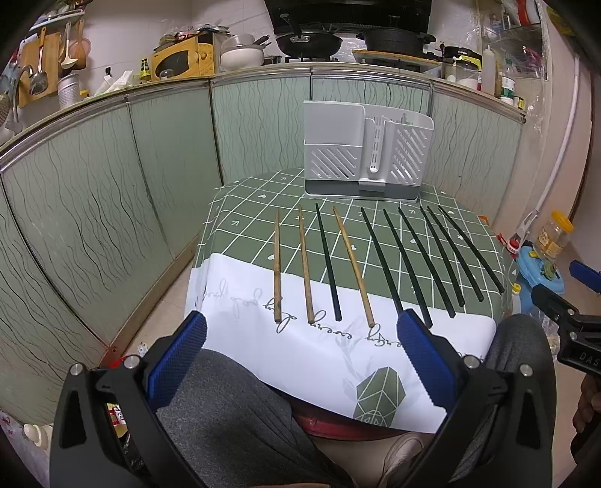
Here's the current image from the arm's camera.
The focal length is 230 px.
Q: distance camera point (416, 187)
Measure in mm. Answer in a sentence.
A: From the viewpoint of this photo, point (416, 187) is 410 millimetres away.
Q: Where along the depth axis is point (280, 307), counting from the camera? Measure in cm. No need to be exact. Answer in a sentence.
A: Measured from the camera, point (280, 307) is 24 centimetres away.
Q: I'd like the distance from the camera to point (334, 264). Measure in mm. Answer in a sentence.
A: From the lens, point (334, 264) is about 299 millimetres away.
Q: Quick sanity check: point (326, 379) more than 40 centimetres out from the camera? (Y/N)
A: N
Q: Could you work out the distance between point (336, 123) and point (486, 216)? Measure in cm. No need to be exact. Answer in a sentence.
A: A straight line from point (336, 123) to point (486, 216) would be 87 centimetres long.
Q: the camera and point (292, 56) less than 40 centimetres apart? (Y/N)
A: N
